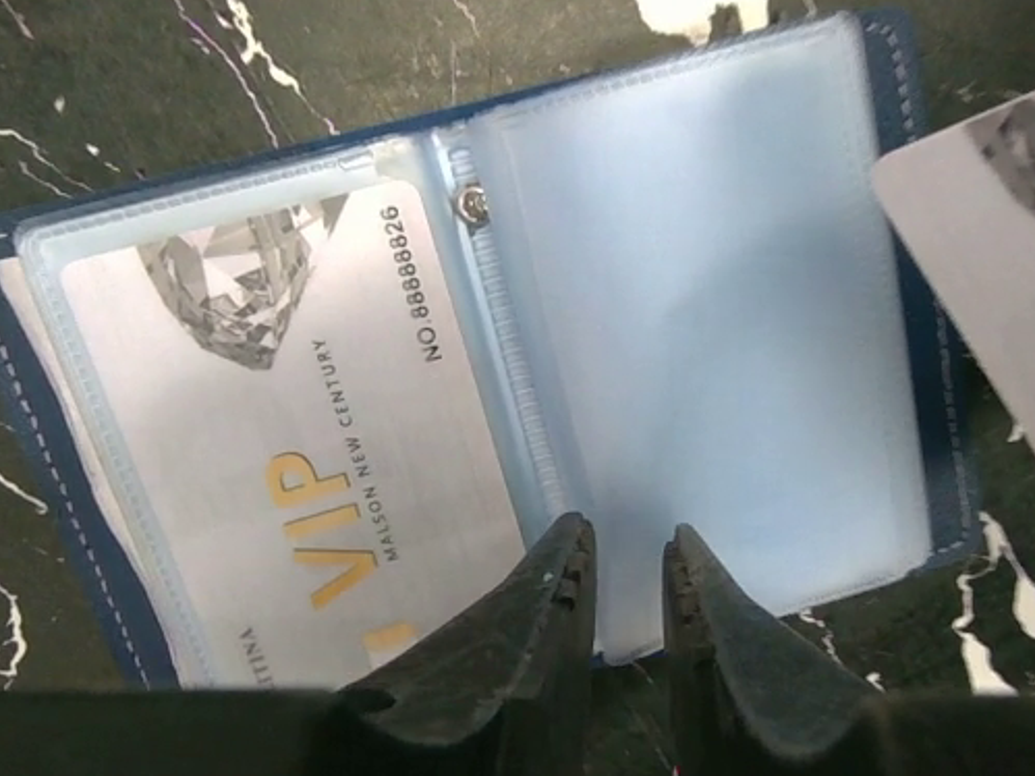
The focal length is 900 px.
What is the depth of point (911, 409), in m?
0.171
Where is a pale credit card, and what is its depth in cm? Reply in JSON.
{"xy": [268, 364], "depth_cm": 15.0}
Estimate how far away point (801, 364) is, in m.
0.165
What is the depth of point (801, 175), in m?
0.157
